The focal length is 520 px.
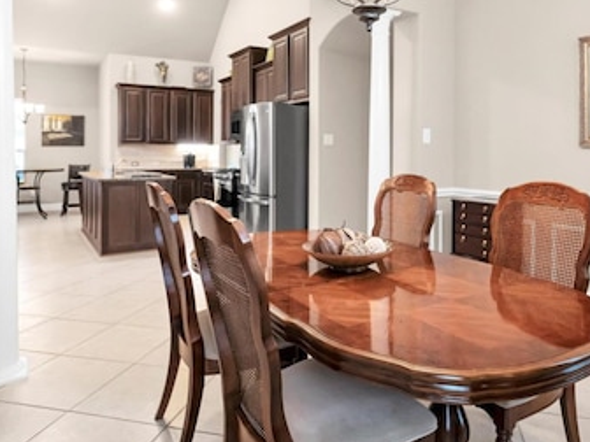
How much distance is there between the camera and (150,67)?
9403 mm

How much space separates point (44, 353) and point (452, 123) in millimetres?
3253

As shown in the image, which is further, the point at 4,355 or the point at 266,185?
the point at 266,185

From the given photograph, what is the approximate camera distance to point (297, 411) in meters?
1.31

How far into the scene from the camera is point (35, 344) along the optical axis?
10.4 feet

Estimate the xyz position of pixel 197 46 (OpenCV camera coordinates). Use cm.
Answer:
(-172, -313, 932)

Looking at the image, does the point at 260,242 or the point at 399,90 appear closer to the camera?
the point at 260,242

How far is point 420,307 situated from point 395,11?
3.16 m

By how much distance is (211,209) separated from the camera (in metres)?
1.19

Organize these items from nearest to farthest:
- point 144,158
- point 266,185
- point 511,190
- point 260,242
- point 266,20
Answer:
point 511,190, point 260,242, point 266,185, point 266,20, point 144,158

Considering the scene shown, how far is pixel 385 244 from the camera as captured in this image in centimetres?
189

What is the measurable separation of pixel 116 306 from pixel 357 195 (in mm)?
2725

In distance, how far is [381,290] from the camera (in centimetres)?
159

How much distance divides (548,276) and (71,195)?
411 inches

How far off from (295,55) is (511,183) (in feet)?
9.93

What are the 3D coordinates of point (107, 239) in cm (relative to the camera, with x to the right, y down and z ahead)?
(-208, 20, 600)

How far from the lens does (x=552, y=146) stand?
3.37m

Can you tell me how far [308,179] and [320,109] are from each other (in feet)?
2.53

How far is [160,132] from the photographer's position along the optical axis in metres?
9.34

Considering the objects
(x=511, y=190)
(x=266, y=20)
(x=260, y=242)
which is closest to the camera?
(x=511, y=190)

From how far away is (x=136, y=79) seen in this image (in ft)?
30.5

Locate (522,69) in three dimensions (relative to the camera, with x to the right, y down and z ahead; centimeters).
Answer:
(161, -107, 353)
